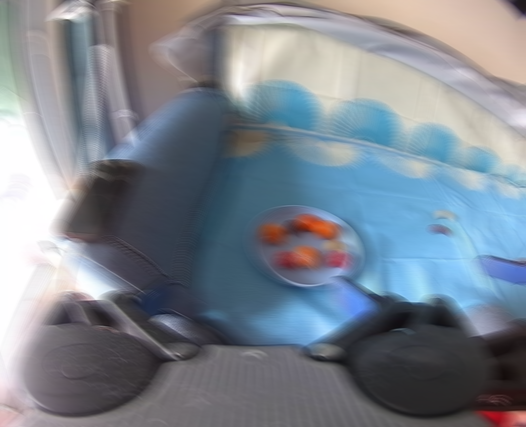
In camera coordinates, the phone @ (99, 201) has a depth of 28.0 centimetres.
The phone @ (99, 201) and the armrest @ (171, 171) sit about 14.2 centimetres from each other.
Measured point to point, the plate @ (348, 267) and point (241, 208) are 24.8 centimetres apart.
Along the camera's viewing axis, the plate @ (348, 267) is 40.2 centimetres out.
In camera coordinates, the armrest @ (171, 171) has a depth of 39.0 centimetres.
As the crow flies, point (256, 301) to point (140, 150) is 32.7 centimetres.
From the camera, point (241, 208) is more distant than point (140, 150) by 12.5 centimetres.
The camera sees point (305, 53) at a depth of 60.7 centimetres.
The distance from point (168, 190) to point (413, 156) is 82.1 centimetres.
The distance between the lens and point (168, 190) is 36.4 centimetres.
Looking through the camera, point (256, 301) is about 36.6 centimetres away.
